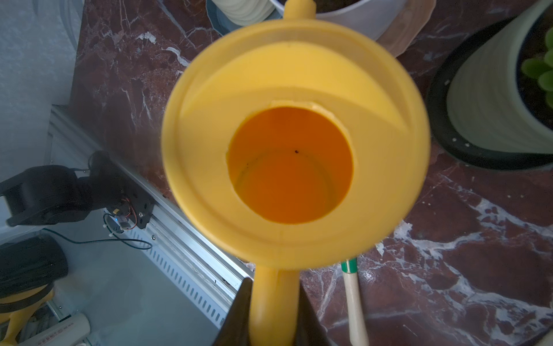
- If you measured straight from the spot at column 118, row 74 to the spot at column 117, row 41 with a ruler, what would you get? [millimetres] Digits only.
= 60
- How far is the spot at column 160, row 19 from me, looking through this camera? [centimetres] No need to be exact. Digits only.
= 34
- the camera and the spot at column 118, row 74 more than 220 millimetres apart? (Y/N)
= Y.
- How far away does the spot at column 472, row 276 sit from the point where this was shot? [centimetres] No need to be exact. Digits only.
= 21
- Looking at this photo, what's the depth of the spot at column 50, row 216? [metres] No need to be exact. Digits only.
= 0.30
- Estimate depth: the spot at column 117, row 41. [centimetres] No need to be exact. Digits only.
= 39
